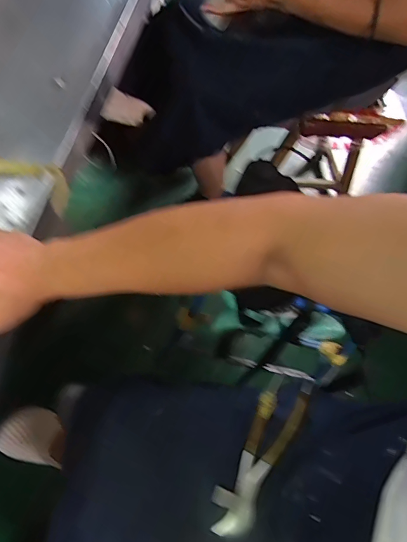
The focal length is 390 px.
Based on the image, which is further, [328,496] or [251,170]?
[251,170]

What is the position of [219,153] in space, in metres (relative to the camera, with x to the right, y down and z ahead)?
(0.038, -0.305, 1.008)

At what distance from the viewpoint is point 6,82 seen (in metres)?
0.555

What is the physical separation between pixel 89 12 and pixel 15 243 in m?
0.456

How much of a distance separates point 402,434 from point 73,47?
647 millimetres

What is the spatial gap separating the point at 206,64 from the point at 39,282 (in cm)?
79.6

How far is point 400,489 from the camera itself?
29.7cm

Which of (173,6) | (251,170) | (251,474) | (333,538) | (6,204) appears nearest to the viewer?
(333,538)

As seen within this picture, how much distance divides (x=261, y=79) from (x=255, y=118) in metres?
0.108

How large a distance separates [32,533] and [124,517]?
56.4cm

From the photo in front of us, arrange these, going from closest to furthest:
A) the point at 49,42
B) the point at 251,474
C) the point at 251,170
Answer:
the point at 251,474, the point at 49,42, the point at 251,170

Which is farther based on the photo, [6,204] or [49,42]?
[49,42]

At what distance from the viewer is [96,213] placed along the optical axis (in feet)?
4.047

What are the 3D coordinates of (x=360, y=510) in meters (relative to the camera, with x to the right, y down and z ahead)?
(0.127, 0.195, 0.336)

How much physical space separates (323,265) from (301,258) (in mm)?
18

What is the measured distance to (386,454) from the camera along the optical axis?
14.26 inches

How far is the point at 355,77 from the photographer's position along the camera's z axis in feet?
2.892

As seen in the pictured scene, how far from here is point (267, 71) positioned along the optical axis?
913 millimetres

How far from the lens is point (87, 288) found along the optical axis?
1.206 ft

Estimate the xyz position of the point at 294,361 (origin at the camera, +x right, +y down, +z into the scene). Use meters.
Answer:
(0.227, 0.224, 1.015)

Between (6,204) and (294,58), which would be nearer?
(6,204)

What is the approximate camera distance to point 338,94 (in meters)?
0.939

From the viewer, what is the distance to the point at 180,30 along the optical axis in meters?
0.867
